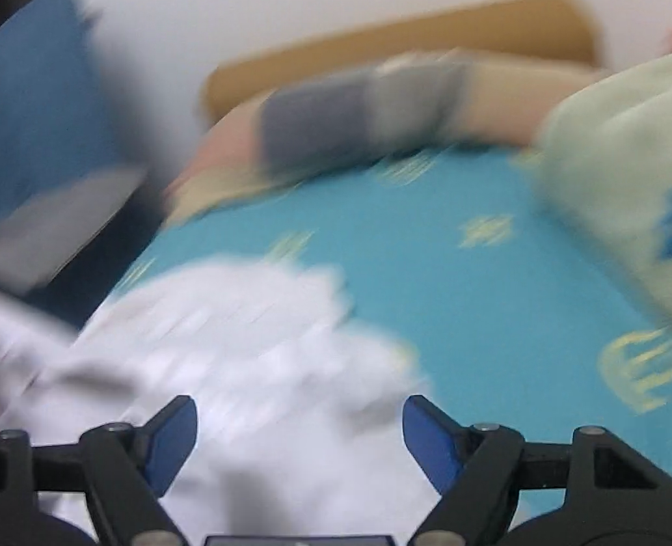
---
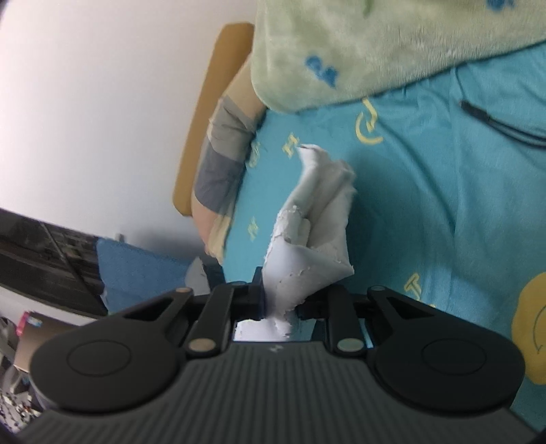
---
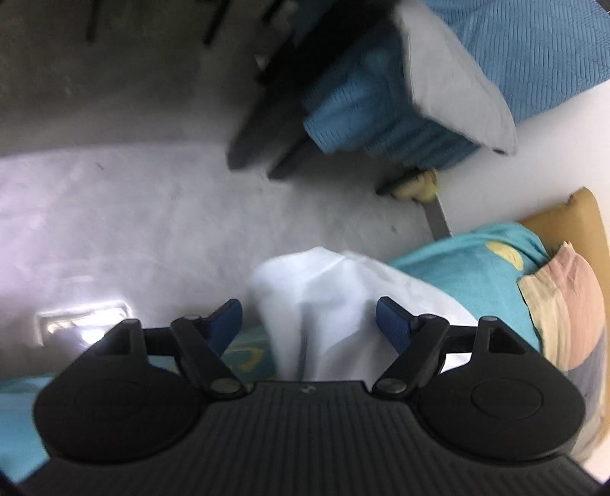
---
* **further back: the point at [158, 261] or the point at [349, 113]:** The point at [158, 261]
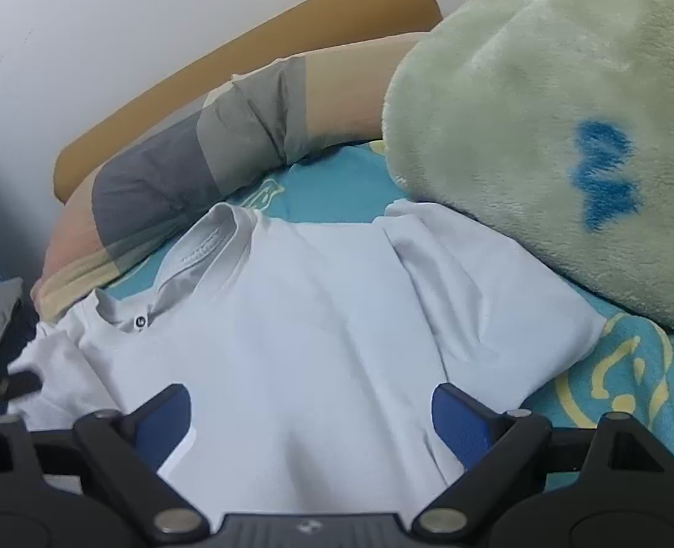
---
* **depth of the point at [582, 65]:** 18.0 cm
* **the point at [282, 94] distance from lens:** 51.7 cm
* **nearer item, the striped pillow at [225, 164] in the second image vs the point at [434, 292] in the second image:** The point at [434, 292] in the second image
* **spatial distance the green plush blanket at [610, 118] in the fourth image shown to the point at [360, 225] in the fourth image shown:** 18.5 cm
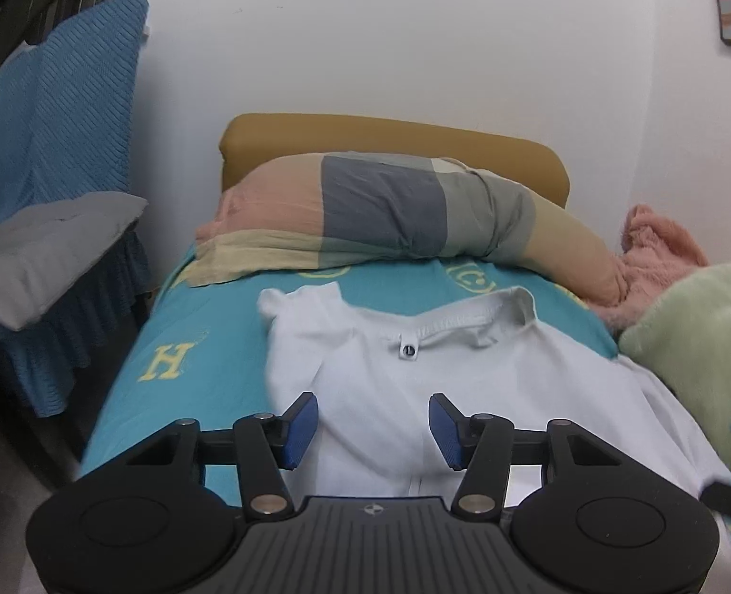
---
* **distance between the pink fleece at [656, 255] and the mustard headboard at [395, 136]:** 58.9 cm
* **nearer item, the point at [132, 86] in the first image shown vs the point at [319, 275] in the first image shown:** The point at [319, 275] in the first image shown
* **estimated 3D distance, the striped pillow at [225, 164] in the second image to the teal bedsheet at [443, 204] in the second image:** 60.0 cm
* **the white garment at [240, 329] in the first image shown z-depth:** 36.0 cm
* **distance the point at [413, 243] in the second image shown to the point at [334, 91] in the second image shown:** 22.6 cm
